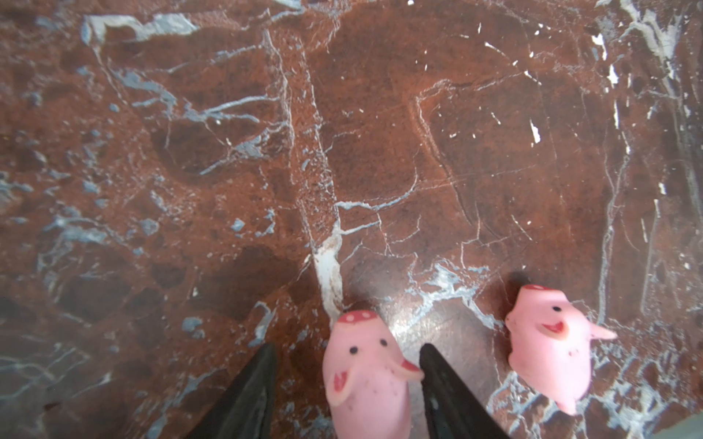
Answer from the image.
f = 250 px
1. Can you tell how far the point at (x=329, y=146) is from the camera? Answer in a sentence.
In this image, the depth of the point at (x=329, y=146) is roughly 110 millimetres.
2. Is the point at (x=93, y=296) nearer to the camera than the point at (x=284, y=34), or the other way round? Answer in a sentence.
From the camera's viewpoint, the closer of the point at (x=284, y=34) and the point at (x=93, y=296) is the point at (x=93, y=296).
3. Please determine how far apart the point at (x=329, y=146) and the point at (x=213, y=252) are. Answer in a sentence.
In the real scene, the point at (x=329, y=146) and the point at (x=213, y=252) are separated by 63 millimetres, point to point.
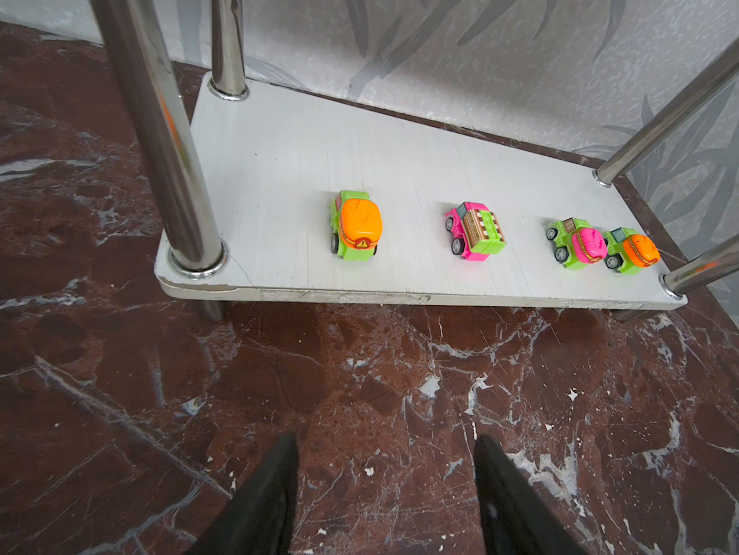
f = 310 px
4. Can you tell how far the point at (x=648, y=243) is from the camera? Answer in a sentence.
In this image, the depth of the point at (x=648, y=243) is roughly 285 millimetres.
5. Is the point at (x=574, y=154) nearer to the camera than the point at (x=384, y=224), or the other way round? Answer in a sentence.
From the camera's viewpoint, the closer of the point at (x=384, y=224) and the point at (x=574, y=154) is the point at (x=384, y=224).
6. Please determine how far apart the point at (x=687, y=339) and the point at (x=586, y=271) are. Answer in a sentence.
In the real scene, the point at (x=687, y=339) and the point at (x=586, y=271) are separated by 257 millimetres, point to point.
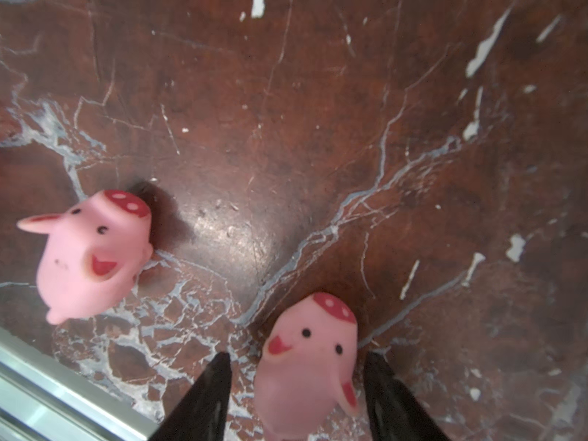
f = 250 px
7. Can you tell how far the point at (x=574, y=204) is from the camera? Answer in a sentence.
In this image, the depth of the point at (x=574, y=204) is roughly 80 millimetres.
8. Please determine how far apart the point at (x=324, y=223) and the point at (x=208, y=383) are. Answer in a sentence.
In the real scene, the point at (x=324, y=223) and the point at (x=208, y=383) are separated by 62 millimetres, point to point.
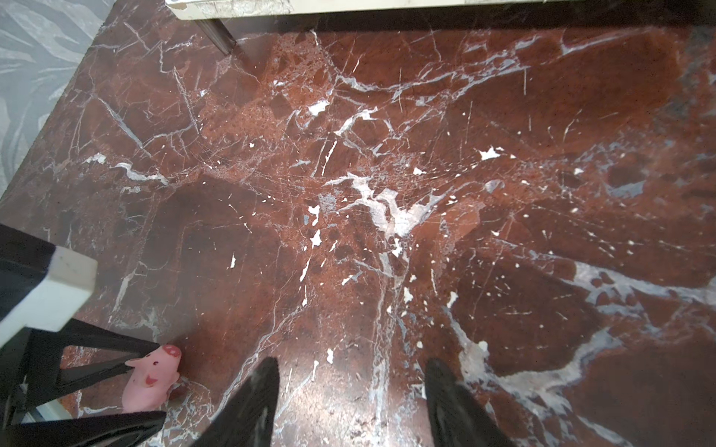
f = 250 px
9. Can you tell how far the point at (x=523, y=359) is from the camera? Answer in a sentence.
In this image, the depth of the point at (x=523, y=359) is roughly 144 millimetres.
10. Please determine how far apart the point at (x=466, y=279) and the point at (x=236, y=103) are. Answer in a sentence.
In the real scene, the point at (x=466, y=279) and the point at (x=236, y=103) are separated by 288 millimetres, point to point.
